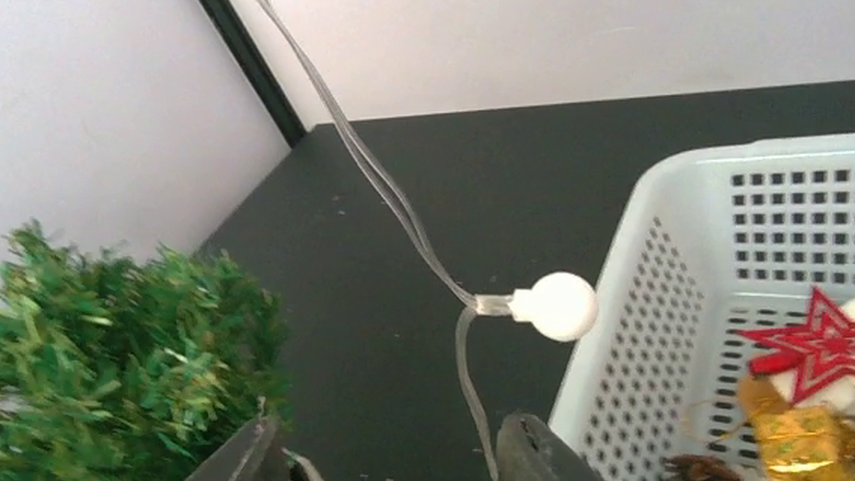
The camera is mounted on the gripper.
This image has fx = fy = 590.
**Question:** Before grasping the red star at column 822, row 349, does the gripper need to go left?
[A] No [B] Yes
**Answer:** A

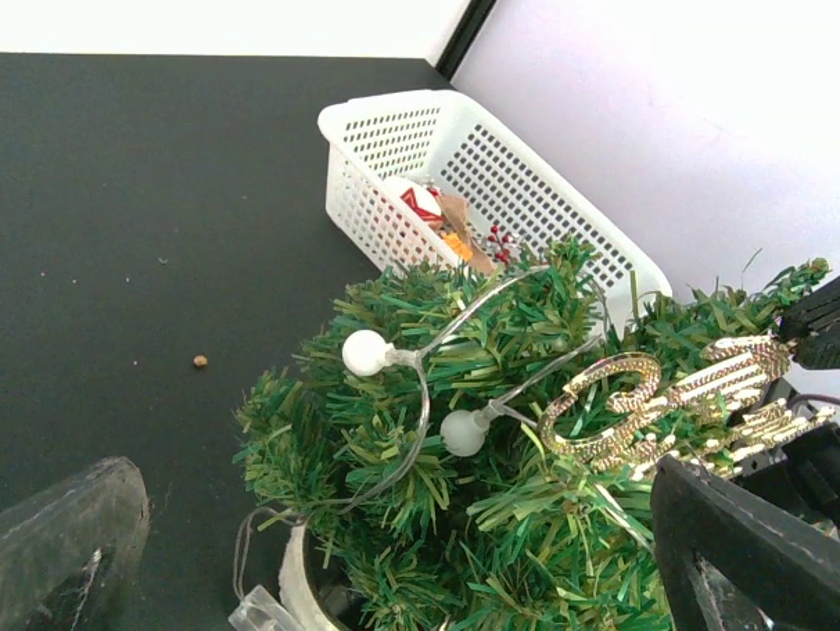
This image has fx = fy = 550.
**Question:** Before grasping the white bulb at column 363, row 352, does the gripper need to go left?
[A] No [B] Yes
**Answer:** B

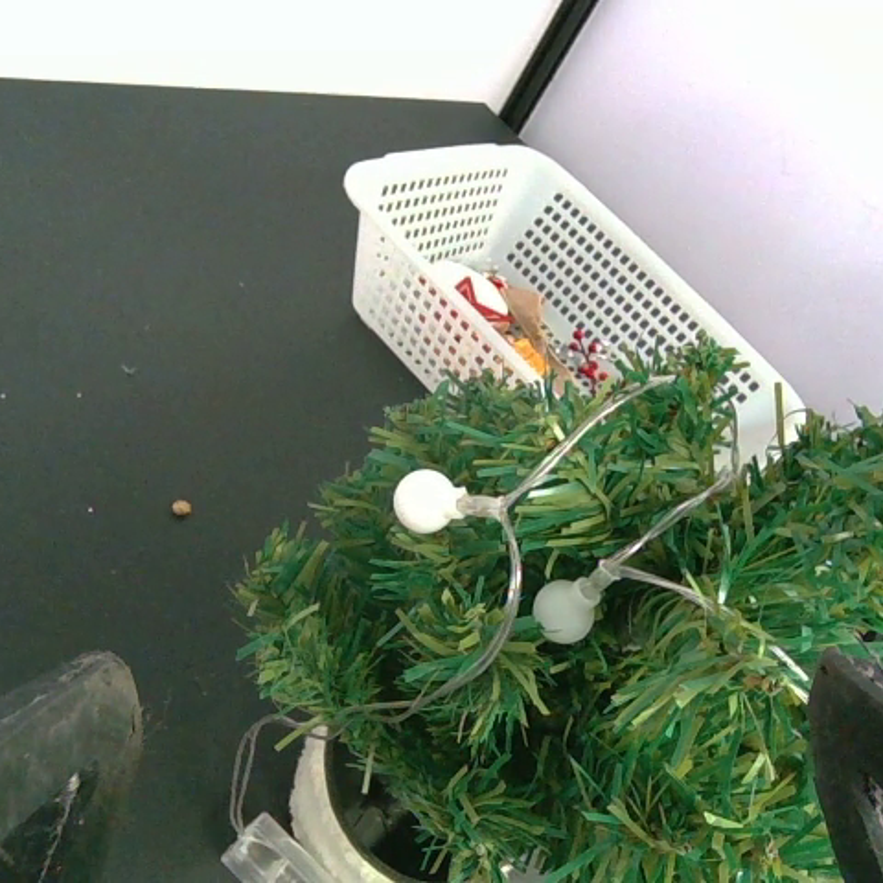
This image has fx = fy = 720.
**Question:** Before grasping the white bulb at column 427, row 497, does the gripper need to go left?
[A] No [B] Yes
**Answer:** B

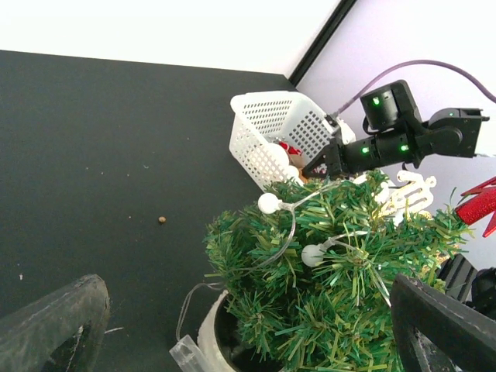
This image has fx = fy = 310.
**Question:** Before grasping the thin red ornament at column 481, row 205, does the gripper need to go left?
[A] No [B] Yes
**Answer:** A

